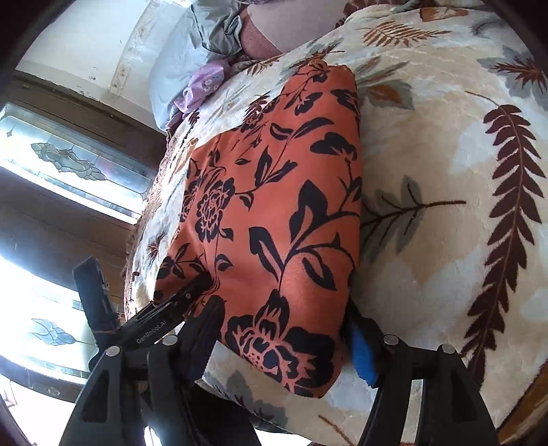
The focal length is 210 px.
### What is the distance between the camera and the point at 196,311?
18.0 centimetres or so.

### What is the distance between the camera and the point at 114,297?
77.1 centimetres or so.

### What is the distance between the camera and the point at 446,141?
11.2 centimetres or so.

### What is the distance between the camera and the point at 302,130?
13.2 centimetres or so.

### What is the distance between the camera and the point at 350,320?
9.4 centimetres or so.

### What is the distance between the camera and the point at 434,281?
9.7 centimetres or so.

